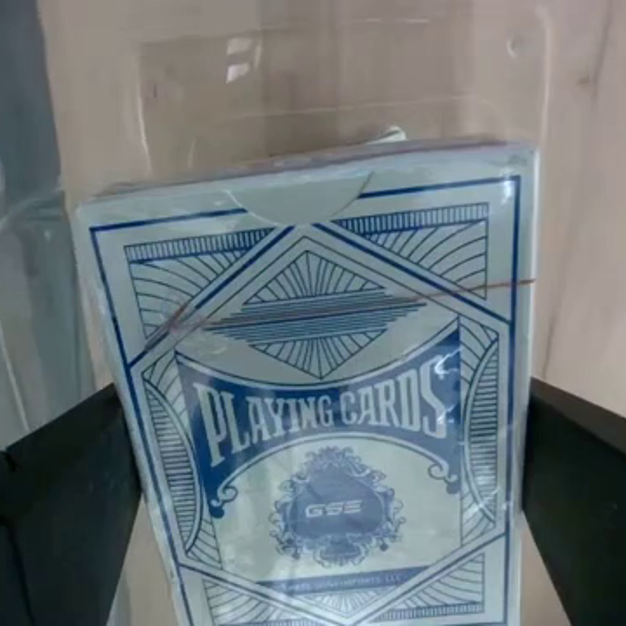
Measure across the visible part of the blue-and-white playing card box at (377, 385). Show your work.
Real size ≈ 6.4 cm
Edge pixels: (117, 385), (526, 385)
Apparent size = 526 - 117 = 409 px
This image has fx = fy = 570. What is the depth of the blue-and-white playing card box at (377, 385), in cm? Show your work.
Distance from the camera = focal length × real size / apparent size = 570 × 6.4 / 409 = 8.9 cm
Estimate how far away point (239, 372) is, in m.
0.087
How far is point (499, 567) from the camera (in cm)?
10.1
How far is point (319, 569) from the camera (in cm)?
10.0
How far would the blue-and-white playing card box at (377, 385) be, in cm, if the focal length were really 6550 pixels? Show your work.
Distance from the camera = focal length × real size / apparent size = 6550 × 6.4 / 409 = 102.5 cm
